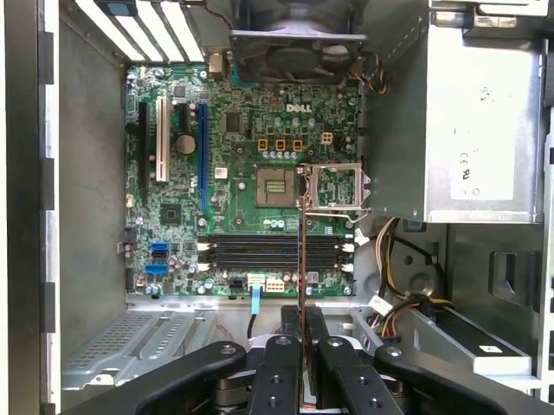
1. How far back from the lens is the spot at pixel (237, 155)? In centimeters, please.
The camera sees the spot at pixel (237, 155) at a depth of 36.1 centimeters.
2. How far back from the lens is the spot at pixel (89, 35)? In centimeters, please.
The camera sees the spot at pixel (89, 35) at a depth of 28.3 centimeters.
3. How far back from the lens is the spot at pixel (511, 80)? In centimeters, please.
The camera sees the spot at pixel (511, 80) at a depth of 22.4 centimeters.
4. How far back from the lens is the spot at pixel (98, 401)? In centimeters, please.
The camera sees the spot at pixel (98, 401) at a depth of 7.9 centimeters.
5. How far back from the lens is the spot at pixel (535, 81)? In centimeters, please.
The camera sees the spot at pixel (535, 81) at a depth of 22.4 centimeters.
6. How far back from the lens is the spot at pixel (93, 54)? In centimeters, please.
The camera sees the spot at pixel (93, 54) at a depth of 29.6 centimeters.
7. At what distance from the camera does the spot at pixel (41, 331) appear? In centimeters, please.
In this image, the depth of the spot at pixel (41, 331) is roughly 21.0 centimeters.
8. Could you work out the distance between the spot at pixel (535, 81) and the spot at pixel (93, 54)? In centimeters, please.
Straight-line distance, the spot at pixel (535, 81) to the spot at pixel (93, 54): 34.3 centimeters.
